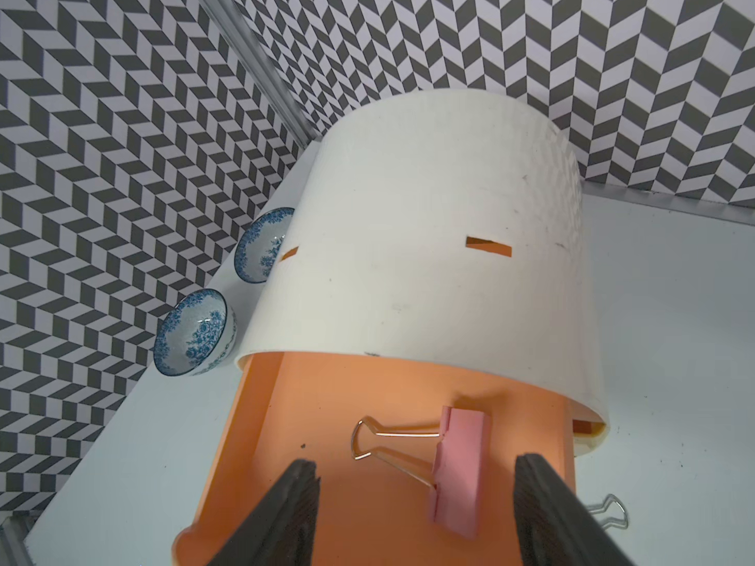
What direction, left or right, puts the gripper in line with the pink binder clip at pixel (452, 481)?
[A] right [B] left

A

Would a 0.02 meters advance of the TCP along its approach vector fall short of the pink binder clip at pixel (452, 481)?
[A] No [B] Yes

B

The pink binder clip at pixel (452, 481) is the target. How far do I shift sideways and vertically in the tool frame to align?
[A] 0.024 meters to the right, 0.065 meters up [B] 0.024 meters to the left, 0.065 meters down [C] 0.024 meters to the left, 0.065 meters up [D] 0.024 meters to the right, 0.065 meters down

D

